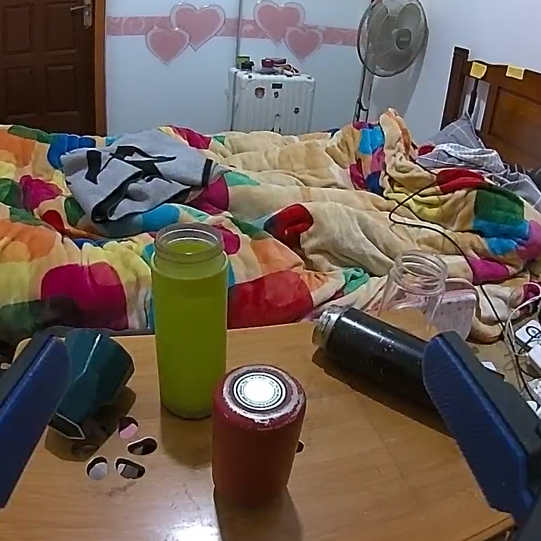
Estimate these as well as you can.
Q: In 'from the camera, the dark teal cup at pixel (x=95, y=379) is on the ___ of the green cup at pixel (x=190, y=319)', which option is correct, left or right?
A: left
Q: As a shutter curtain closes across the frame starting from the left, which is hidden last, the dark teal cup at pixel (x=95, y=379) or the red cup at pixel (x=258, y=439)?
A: the red cup
